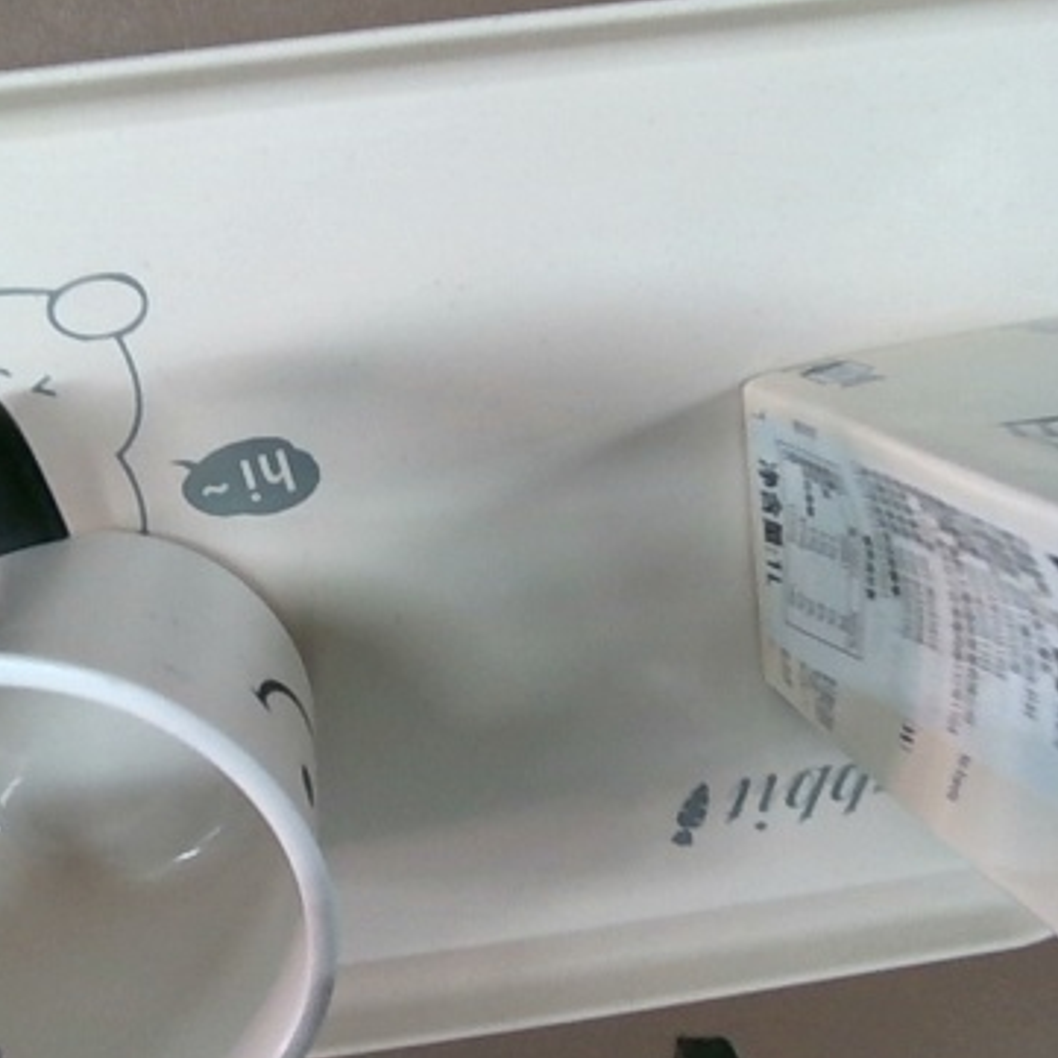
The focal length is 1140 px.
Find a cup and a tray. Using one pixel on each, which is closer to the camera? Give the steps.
Cup: at (27, 842), depth ≈ 26.0 cm
Tray: at (391, 317), depth ≈ 22.8 cm
Depths: 22.8 < 26.0
Answer: tray
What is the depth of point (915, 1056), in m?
0.31
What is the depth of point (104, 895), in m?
0.26
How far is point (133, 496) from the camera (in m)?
0.24
